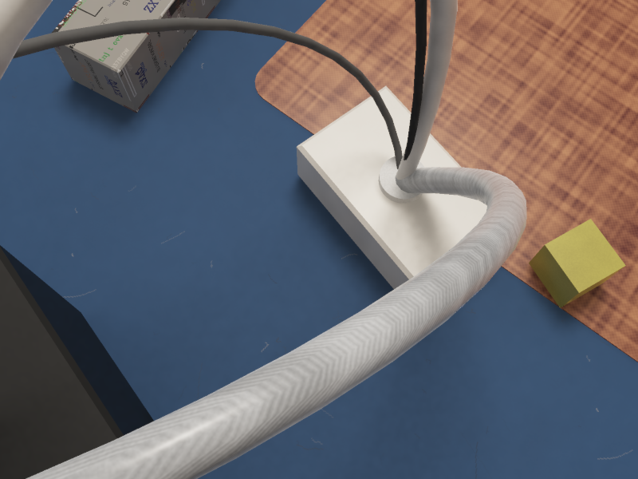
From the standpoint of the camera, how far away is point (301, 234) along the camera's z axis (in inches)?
14.54

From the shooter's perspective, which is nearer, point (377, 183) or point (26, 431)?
point (26, 431)

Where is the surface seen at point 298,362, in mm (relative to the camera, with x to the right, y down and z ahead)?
(-4, 22, 128)

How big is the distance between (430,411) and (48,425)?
0.177 m

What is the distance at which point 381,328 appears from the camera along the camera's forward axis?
0.452ft

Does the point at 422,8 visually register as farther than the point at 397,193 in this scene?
No

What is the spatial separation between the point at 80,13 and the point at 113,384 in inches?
7.67

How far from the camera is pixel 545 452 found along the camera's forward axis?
1.091 ft

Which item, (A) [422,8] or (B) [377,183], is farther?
(B) [377,183]

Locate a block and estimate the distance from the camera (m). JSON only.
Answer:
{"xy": [576, 263], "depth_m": 0.335}

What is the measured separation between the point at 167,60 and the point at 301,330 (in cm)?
16.8

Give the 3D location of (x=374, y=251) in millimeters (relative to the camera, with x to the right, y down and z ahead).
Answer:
(27, 6, 346)

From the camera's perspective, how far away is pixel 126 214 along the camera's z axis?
1.222 feet

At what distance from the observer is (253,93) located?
399 mm

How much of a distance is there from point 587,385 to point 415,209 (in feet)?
0.389

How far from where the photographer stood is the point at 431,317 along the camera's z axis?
14.7 centimetres

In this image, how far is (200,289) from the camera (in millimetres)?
359

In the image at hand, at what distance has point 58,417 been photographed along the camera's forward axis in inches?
9.27
